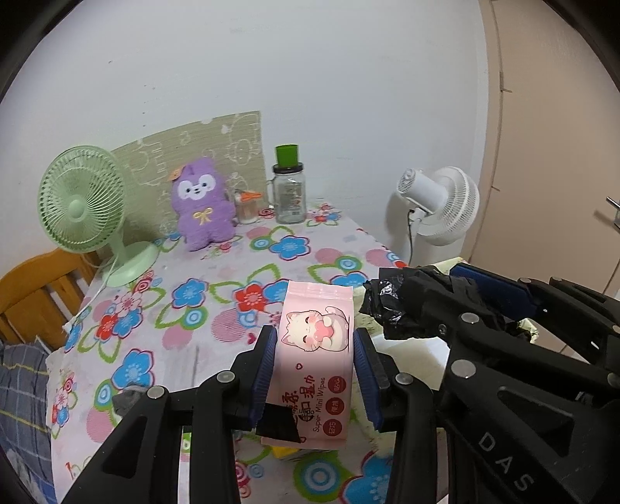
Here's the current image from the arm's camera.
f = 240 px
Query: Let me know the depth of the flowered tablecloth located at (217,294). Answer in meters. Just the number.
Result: 0.381
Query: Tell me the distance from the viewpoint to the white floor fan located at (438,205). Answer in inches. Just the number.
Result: 26.5
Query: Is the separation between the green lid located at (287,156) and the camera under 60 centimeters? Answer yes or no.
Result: Yes.
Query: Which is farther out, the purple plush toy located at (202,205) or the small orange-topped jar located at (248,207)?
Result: small orange-topped jar
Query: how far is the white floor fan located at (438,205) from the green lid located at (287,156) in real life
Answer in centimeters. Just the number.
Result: 50.1
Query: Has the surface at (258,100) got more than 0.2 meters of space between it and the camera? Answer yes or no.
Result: Yes.
